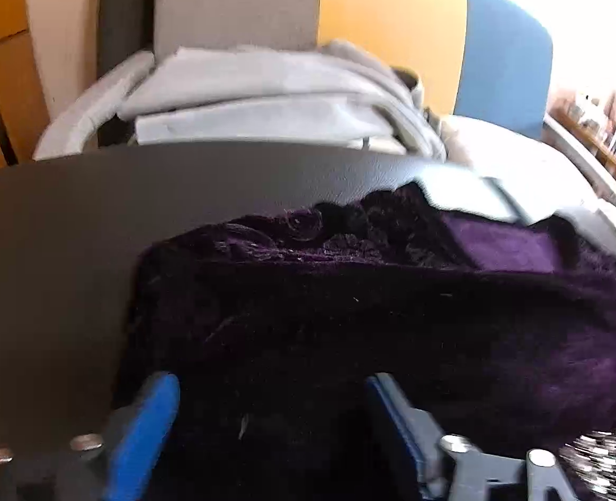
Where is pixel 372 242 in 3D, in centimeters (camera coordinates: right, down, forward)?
(4.0, -0.5, 20.2)

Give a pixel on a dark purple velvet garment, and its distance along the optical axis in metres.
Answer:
[377, 310], 0.146 metres

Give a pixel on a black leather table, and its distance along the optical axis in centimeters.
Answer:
(6, 246), 17.1 centimeters

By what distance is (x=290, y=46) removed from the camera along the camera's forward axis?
642 millimetres

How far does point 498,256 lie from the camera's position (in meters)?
0.213

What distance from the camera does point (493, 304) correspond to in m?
0.150

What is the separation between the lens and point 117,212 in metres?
0.206

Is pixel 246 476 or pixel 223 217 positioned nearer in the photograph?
pixel 246 476

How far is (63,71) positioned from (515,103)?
1404 millimetres

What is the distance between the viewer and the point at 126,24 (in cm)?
57.0

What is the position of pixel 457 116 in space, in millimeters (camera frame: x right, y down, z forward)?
(391, -349, 730)

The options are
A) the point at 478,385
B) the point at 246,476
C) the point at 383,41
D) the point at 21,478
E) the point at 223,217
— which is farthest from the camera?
the point at 383,41

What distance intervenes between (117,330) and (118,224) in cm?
8.6

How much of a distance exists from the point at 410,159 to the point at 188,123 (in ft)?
1.030

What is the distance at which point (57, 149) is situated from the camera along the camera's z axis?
31.4cm

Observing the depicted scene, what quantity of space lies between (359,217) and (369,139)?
346 mm

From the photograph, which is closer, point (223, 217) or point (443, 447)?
point (443, 447)

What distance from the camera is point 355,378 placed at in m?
0.126

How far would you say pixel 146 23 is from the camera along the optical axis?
575mm
